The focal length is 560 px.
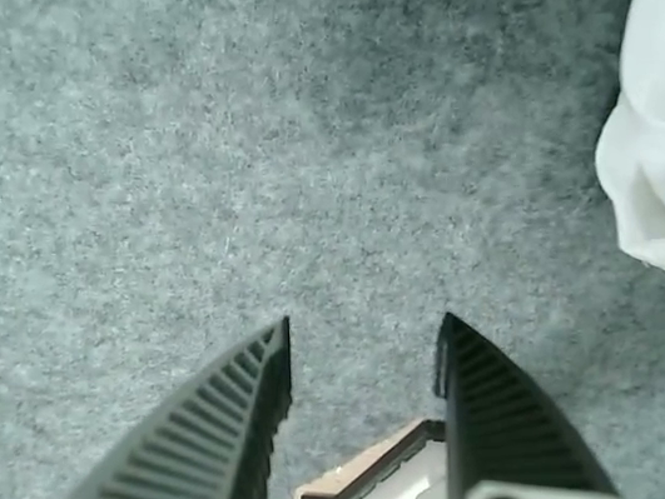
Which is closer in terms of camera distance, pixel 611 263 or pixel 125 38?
pixel 125 38

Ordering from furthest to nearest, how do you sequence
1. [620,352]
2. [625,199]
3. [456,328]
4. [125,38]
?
[620,352], [625,199], [125,38], [456,328]

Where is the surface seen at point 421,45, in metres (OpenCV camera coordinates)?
(0.025, -0.058, 0.161)

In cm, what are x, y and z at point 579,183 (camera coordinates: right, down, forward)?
(8.0, -2.2, 18.3)

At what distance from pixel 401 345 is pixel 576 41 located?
0.378 ft

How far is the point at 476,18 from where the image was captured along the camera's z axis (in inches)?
6.23

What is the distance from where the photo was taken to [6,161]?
0.17 m

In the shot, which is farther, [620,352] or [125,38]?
[620,352]

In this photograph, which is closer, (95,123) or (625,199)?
(95,123)

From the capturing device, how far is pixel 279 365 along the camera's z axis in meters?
0.12

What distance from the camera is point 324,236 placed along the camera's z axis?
0.616 ft

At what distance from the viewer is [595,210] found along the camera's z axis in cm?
18.8

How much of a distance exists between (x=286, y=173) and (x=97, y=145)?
0.06 meters

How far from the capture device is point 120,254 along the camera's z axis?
18.6 centimetres

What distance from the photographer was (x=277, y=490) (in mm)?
244

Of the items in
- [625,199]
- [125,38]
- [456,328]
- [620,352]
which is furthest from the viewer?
[620,352]

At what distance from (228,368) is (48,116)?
103mm

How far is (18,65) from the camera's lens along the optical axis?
157 millimetres

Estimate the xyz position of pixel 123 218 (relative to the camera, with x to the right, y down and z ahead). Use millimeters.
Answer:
(-66, -10, 180)

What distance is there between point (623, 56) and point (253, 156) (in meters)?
0.11

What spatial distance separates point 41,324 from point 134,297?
0.03 m

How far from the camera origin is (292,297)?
19.8cm

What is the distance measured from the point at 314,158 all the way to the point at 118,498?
11.7 centimetres
